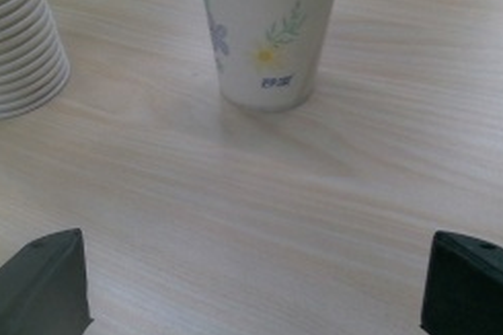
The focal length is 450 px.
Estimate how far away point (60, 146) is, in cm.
22.9
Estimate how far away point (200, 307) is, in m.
0.17
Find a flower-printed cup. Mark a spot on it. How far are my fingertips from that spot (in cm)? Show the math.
Where the fingertips would meet: at (250, 251), depth ≈ 11.2 cm
Flower-printed cup: at (267, 15), depth ≈ 19.1 cm
Ahead = object depth − fingertip depth = 19.1 − 11.2 = 7.9 cm
Right of the fingertips ≈ 1.4 cm
Down from the fingertips ≈ -9.7 cm
Total distance = √(ahead² + right² + down²) = √(7.9² + 1.4² + (-9.7)²) = 12.6 cm
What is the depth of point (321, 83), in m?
0.25
